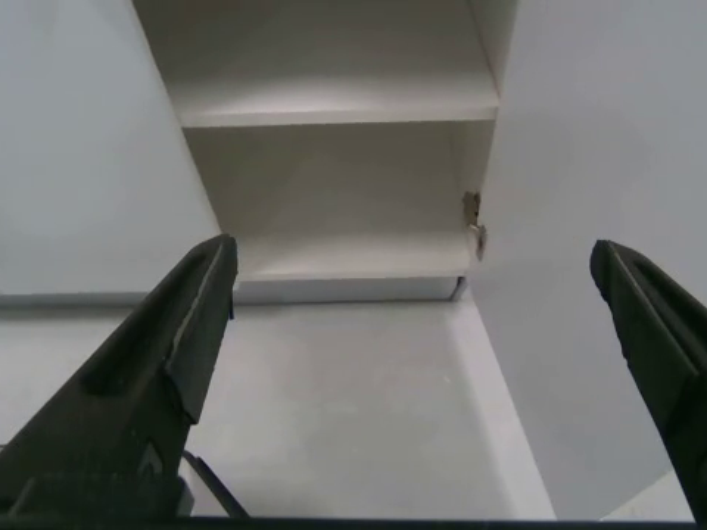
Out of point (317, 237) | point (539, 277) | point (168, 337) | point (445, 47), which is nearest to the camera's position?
point (168, 337)

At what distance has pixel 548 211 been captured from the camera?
45.7cm

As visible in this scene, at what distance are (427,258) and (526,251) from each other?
27.5 cm

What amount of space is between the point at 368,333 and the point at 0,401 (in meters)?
0.609

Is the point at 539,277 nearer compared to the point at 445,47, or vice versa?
the point at 539,277

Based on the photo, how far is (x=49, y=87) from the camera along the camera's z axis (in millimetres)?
542

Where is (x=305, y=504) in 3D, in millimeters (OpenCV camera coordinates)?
(-66, 333, 678)

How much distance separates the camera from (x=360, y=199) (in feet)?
2.858

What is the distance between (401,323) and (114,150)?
504 millimetres

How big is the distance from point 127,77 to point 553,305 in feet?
1.664

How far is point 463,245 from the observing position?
2.599ft

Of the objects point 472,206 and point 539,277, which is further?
point 472,206

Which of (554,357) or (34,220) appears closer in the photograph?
(554,357)

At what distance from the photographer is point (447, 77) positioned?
609 millimetres

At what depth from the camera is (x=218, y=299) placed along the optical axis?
114 mm

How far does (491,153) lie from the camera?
60.1 cm

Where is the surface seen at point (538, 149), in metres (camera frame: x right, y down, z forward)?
(0.180, -0.113, 0.462)

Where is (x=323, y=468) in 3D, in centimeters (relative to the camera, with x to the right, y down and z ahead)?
(-4.3, 29.6, 70.5)

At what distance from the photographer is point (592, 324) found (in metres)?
0.405

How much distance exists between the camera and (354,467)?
70.2 cm

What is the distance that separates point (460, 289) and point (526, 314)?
0.998ft

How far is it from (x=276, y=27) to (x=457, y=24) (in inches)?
10.54

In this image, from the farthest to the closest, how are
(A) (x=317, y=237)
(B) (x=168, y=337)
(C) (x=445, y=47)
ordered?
(A) (x=317, y=237) > (C) (x=445, y=47) > (B) (x=168, y=337)
